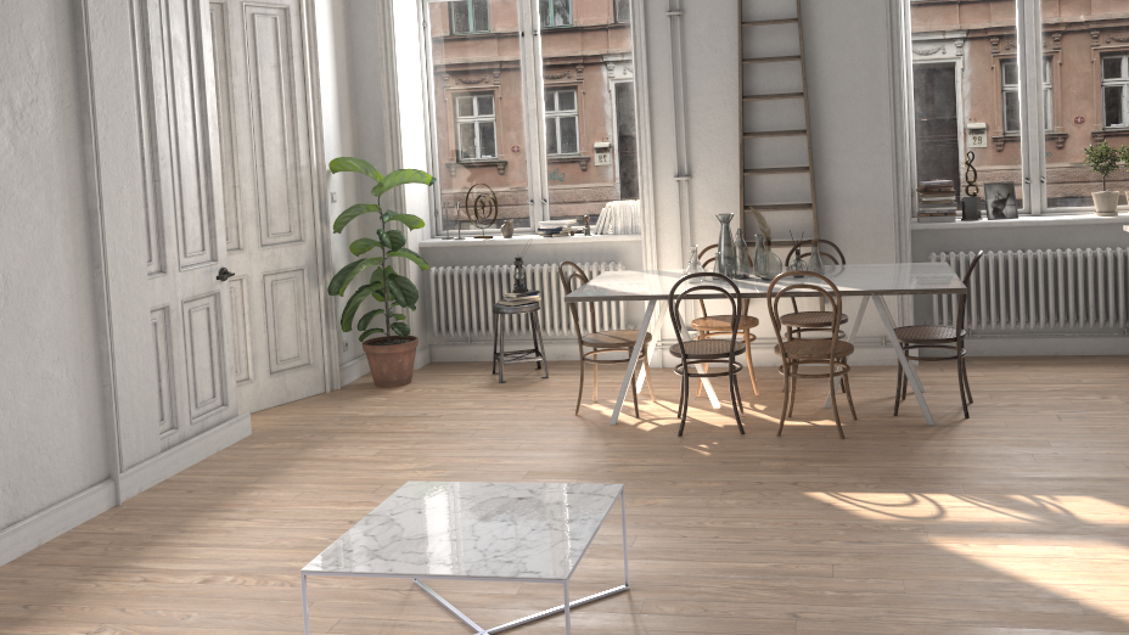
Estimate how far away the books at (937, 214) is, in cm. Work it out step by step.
Edges: (917, 213), (956, 213)
Physical size ~ 27.9 cm
Size in the image = 956 - 917 = 39 px
Focal length ~ 1080 px
Depth = focal length * physical size / size in the image = 1080 * 27.9 / 39 = 772.6 cm
